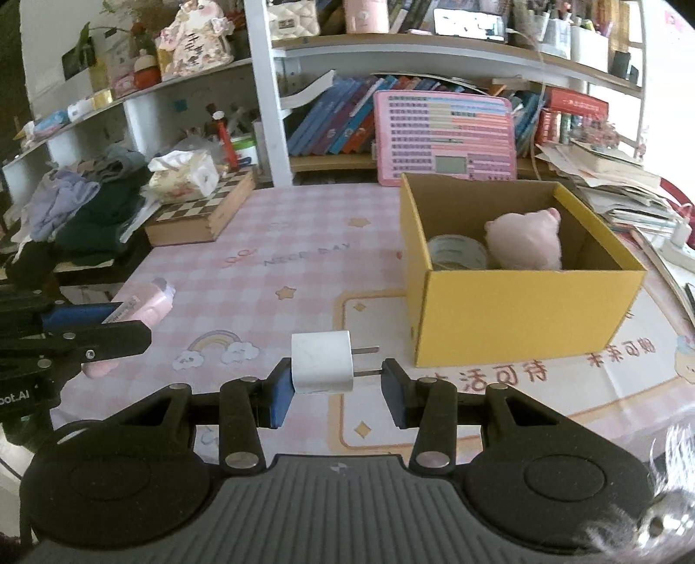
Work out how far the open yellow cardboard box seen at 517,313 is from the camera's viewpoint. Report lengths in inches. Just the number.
9.8
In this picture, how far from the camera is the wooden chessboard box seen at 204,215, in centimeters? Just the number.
52.1
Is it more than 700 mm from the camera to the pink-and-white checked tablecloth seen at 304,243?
No.
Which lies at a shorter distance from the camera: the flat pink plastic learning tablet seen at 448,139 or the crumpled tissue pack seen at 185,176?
crumpled tissue pack
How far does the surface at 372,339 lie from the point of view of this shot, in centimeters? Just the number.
34.4
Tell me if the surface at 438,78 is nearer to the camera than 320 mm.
No.
